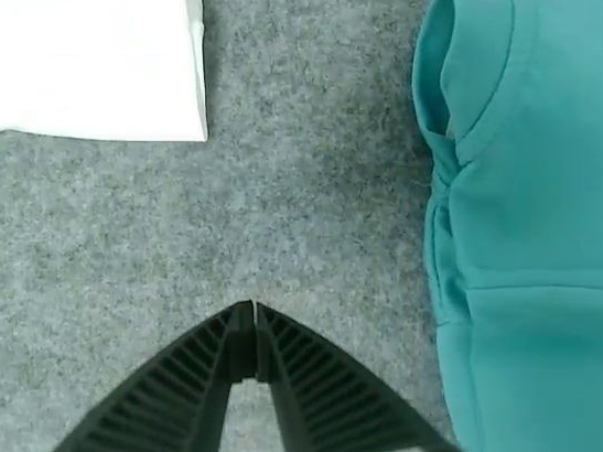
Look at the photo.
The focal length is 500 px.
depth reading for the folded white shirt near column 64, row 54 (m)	0.19
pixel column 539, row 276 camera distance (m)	0.17
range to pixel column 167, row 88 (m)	0.19
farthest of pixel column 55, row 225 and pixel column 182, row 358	pixel column 55, row 225
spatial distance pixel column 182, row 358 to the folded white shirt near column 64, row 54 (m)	0.15
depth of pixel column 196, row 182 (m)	0.20
